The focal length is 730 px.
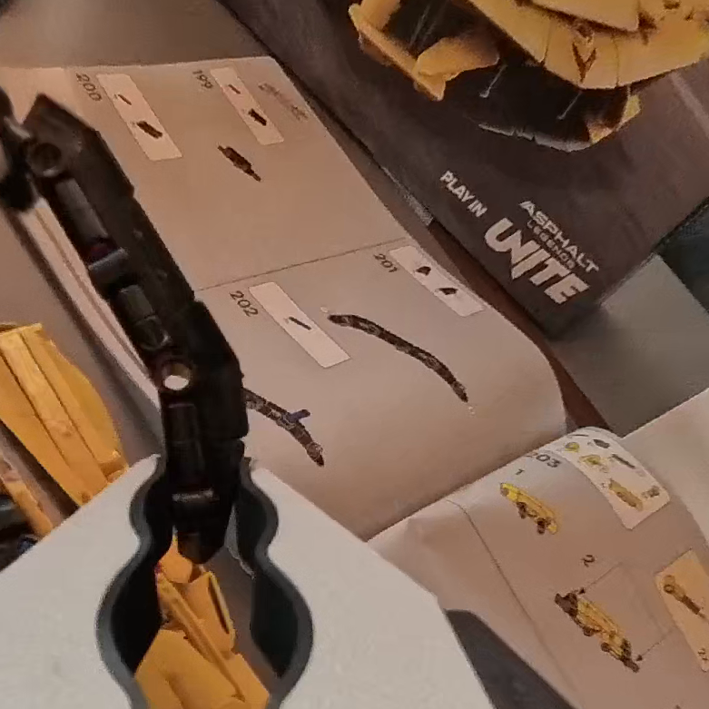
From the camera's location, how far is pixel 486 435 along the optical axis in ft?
1.09

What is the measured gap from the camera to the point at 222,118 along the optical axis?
1.325ft

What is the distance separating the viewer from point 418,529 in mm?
281

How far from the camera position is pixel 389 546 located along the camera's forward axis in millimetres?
271

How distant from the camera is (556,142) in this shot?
399 mm

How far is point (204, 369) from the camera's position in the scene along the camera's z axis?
132 mm

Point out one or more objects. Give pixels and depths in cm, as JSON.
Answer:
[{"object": "curved black lego strip", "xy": [145, 286], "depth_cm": 13.5}]

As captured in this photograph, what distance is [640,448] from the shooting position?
404mm

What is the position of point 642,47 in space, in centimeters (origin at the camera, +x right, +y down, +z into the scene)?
(11.1, -11.5, 37.3)

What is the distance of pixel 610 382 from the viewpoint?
43.6cm
